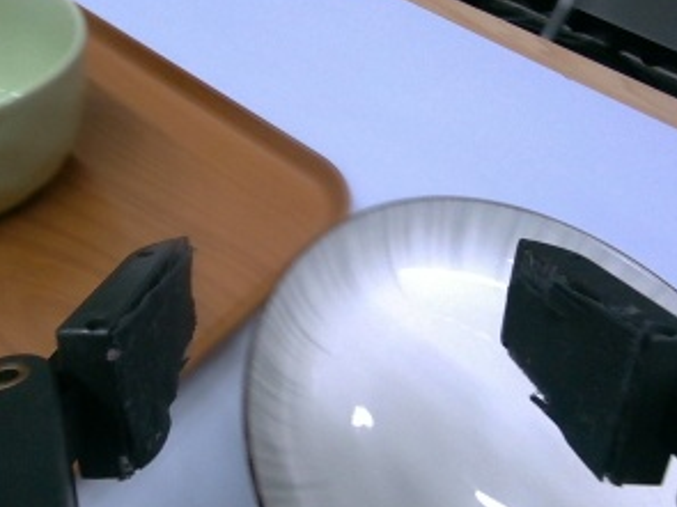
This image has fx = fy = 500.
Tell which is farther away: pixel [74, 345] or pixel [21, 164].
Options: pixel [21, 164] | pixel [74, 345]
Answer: pixel [21, 164]
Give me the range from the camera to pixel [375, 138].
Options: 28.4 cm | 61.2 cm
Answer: 28.4 cm
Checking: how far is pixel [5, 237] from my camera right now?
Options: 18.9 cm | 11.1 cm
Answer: 18.9 cm
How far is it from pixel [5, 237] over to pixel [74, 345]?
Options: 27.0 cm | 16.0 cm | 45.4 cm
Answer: 16.0 cm
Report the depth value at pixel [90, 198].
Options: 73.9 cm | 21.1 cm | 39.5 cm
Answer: 21.1 cm
